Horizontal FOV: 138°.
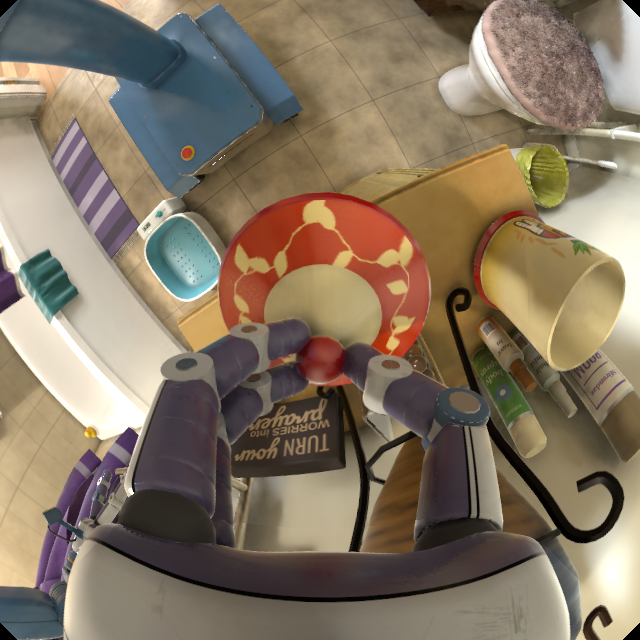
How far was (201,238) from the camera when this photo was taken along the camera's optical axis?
99.7 cm

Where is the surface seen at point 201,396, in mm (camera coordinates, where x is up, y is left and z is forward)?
(-20, 31, 63)

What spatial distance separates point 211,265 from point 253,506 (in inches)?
37.12

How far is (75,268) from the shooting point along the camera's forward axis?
804 millimetres

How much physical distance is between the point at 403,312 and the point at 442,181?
18.4cm

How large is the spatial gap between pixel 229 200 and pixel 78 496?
1342 mm

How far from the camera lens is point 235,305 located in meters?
0.159

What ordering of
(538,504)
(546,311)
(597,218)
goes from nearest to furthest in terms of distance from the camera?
1. (546,311)
2. (538,504)
3. (597,218)

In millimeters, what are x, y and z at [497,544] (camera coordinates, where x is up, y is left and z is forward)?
(-36, -28, 24)

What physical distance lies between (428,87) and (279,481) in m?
1.302

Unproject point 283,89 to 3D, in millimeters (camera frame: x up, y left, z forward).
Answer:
(680, 108, 570)

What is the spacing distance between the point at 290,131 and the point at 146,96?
0.532m

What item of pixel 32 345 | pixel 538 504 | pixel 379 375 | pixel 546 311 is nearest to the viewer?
pixel 379 375

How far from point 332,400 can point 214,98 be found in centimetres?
82.5

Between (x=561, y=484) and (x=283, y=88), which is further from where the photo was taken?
(x=283, y=88)

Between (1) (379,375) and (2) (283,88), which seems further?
(2) (283,88)

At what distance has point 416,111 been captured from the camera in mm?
731

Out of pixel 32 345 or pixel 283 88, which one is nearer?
pixel 283 88

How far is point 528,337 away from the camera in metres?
0.207

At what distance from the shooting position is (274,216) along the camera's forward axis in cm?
13.3

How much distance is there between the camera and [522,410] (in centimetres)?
24.2

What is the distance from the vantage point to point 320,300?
5.15 inches

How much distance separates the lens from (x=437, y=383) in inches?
3.57
